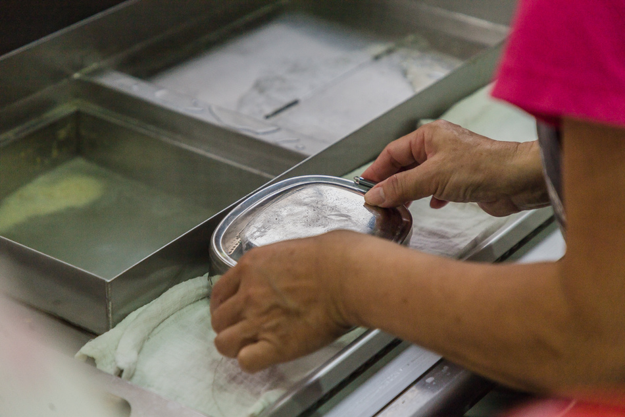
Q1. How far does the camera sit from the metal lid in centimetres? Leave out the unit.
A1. 93

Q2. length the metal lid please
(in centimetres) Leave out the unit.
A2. 16

